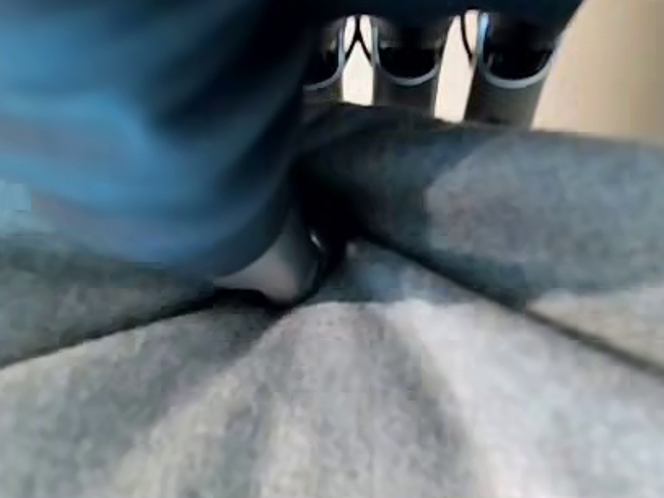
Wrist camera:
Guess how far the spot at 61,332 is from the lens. The distance between the lens and the spot at 61,332 is 7.9 centimetres.
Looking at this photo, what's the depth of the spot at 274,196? The range from the camera to the spot at 274,196 is 7.6 centimetres.
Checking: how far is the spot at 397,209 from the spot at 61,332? The actual distance between the spot at 397,209 and the spot at 61,332 is close to 5.8 centimetres.
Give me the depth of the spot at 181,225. In camera coordinates, the spot at 181,225 has a depth of 7.0 centimetres.
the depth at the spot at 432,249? From the viewpoint of this photo, the spot at 432,249 is 8.5 centimetres away.
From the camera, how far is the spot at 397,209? Judging by eye, the spot at 397,209 is 8.7 centimetres from the camera.
